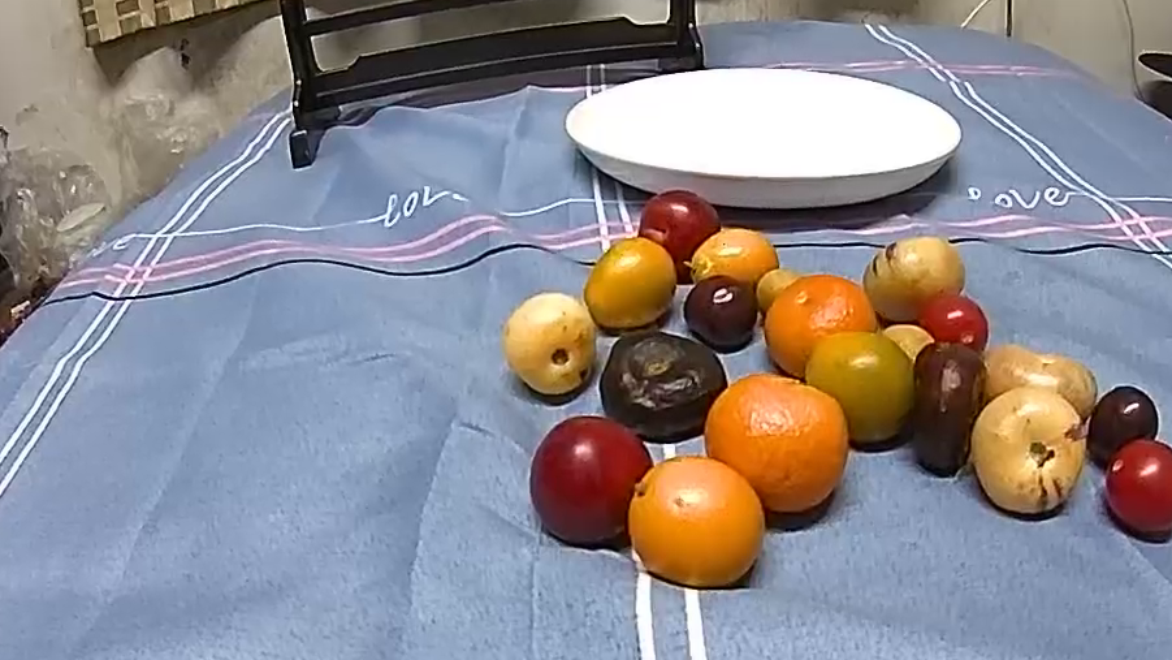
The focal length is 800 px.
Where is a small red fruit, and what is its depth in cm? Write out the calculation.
Pixel: (589, 466)
Edge pixels: (561, 541), (608, 421)
Size in the image = √((608 - 561)² + (541 - 421)²) = 129 px
True size ≈ 3.9 cm
Depth = focal length × true size / size in the image = 800 × 3.9 / 129 = 24.2 cm
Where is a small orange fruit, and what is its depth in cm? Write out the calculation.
Pixel: (813, 307)
Edge pixels: (768, 347), (862, 288)
Size in the image = √((862 - 768)² + (347 - 288)²) = 111 px
True size ≈ 4.4 cm
Depth = focal length × true size / size in the image = 800 × 4.4 / 111 = 31.7 cm
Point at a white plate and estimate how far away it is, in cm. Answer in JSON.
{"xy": [742, 137], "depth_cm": 52.7}
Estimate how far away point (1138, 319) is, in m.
0.341
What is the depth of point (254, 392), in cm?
32.1
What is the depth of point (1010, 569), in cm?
22.5
